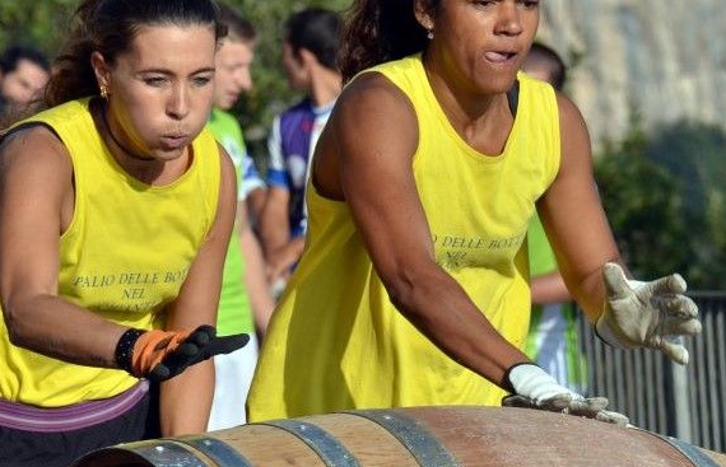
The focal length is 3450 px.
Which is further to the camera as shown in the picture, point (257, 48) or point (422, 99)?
point (257, 48)

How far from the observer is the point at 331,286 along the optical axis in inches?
286

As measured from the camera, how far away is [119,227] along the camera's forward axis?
7.00 m

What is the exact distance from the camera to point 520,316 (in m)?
7.54

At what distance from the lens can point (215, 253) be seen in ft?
24.4

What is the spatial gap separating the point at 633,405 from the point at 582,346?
106cm

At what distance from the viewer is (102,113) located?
7.07m

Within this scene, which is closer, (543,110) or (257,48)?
(543,110)

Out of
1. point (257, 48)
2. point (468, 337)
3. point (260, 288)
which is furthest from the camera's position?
point (257, 48)

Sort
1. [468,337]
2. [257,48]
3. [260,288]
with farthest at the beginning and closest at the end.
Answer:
1. [257,48]
2. [260,288]
3. [468,337]

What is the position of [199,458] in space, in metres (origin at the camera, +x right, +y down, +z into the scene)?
(-0.25, 0.35, 5.31)

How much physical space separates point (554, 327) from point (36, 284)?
21.4 ft

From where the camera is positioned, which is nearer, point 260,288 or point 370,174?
point 370,174

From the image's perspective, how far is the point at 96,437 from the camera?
24.0 feet

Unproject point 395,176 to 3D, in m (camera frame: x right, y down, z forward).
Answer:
(0.06, -0.11, 6.80)

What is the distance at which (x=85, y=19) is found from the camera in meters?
7.14

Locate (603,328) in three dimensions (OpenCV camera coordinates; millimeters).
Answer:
(485, 193, 6972)

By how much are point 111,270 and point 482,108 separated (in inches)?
33.3

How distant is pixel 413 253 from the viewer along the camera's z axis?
21.9 ft

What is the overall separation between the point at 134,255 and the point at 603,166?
18.0 metres

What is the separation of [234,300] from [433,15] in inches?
185

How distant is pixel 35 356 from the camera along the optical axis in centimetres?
717

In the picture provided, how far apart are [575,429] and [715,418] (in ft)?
24.9
